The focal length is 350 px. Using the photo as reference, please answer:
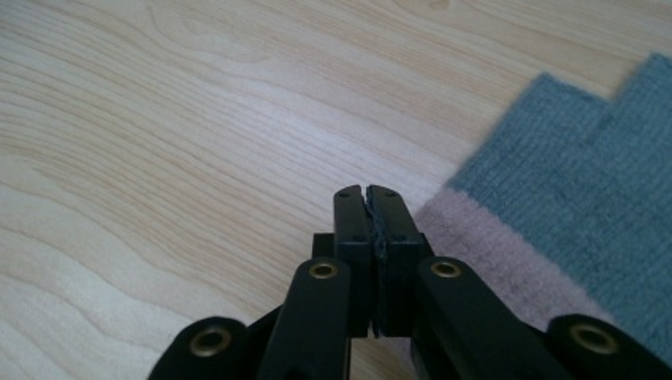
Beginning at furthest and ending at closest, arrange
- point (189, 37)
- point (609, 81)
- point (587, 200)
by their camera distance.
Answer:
1. point (189, 37)
2. point (609, 81)
3. point (587, 200)

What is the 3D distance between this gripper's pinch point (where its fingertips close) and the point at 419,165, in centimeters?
3.8

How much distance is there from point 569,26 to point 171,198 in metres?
0.19

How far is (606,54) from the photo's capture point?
0.15m

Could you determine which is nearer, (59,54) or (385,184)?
(385,184)

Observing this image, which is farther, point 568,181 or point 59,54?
point 59,54

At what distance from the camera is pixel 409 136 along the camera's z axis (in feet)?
0.46

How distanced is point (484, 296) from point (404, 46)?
127mm

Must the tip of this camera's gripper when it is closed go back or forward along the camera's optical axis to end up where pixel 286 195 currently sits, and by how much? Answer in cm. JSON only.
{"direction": "forward", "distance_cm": 2.3}

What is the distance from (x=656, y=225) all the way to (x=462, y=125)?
73 mm

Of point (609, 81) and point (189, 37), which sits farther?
point (189, 37)

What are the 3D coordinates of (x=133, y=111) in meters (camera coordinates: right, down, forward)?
(-0.091, -0.036, 0.155)

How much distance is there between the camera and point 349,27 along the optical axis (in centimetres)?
16.3

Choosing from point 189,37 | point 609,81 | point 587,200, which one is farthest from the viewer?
point 189,37

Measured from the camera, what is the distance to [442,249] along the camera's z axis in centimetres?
12.2

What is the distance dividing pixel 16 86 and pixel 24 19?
44mm

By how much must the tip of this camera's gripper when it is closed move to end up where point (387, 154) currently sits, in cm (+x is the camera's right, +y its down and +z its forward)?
(1.2, -2.3, 2.6)

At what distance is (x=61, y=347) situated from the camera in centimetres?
12.1

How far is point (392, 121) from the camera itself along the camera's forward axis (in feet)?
0.47

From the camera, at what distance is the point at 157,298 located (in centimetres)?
12.5

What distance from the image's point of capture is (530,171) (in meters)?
0.13

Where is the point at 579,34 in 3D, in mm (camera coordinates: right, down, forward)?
(109, -70, 152)

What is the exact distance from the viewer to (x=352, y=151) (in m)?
0.14

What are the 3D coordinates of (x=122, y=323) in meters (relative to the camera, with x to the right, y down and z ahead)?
(-0.076, 0.048, 0.122)

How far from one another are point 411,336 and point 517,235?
0.07 m

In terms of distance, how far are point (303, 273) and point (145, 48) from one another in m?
0.16

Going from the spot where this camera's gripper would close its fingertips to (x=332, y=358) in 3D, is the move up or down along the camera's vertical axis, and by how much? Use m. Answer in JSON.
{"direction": "down", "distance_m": 0.016}
